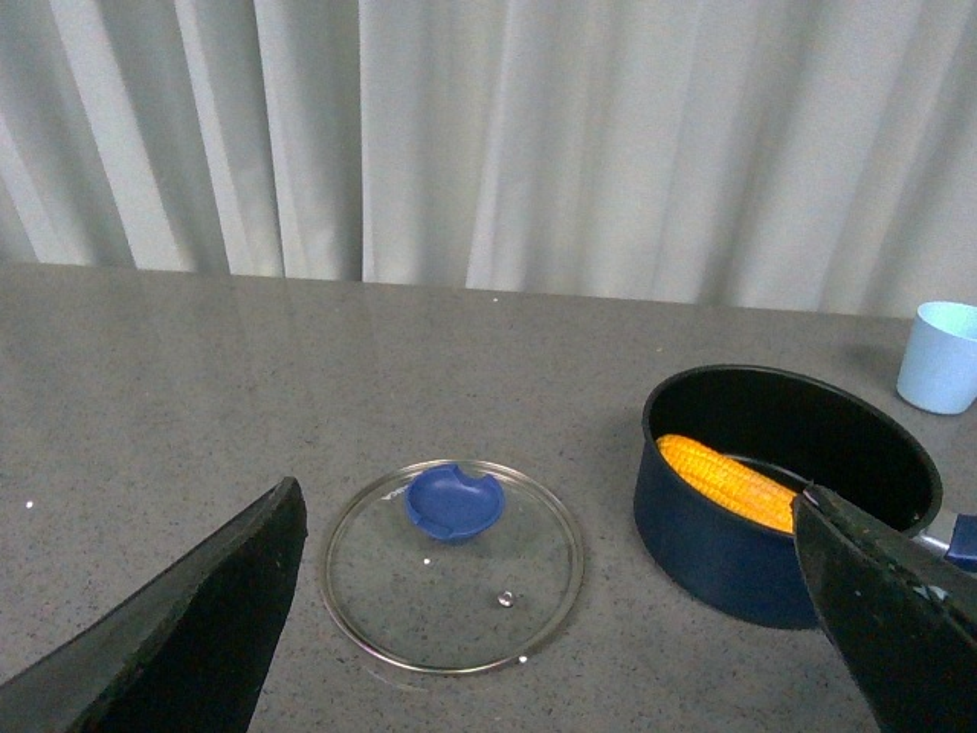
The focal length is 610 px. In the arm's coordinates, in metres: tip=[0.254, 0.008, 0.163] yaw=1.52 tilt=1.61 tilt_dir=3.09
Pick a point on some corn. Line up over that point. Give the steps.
Corn: pixel (725, 478)
Going straight down, the gripper lands: below the image
Gap right in the image ≈ 0.149 m
Gap up in the image ≈ 0.234 m
Image right, in the arm's axes = (cos(yaw), sin(yaw)) = (cos(1.52), sin(1.52)) = (0.051, 0.999)
Image up, in the arm's axes = (-sin(yaw), cos(yaw)) = (-0.999, 0.051)
Move = gap right × image right + gap up × image up = 0.149 × (0.051, 0.999) + 0.234 × (-0.999, 0.051) = (-0.226, 0.161) m
Target = tip + move = (0.254, 0.008) + (-0.226, 0.161) = (0.028, 0.169) m
Length of the move = √((-0.226)² + 0.161²) = 0.277 m
Lined up to begin with (within 0.02 m)? 0.277 ≥ 0.02, so no
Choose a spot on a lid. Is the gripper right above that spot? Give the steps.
Lid: pixel (454, 564)
Going straight down, the gripper lands: below the image
Gap right in the image ≈ -0.023 m
Gap up in the image ≈ 0.210 m
Image right, in the arm's axes = (cos(yaw), sin(yaw)) = (cos(1.52), sin(1.52)) = (0.051, 0.999)
Image up, in the arm's axes = (-sin(yaw), cos(yaw)) = (-0.999, 0.051)
Move = gap right × image right + gap up × image up = -0.023 × (0.051, 0.999) + 0.210 × (-0.999, 0.051) = (-0.211, -0.012) m
Target = tip + move = (0.254, 0.008) + (-0.211, -0.012) = (0.043, -0.004) m
Length of the move = √((-0.211)² + (-0.012)²) = 0.211 m
Lined up (within 0.02 m)? 0.211 ≥ 0.02, so no
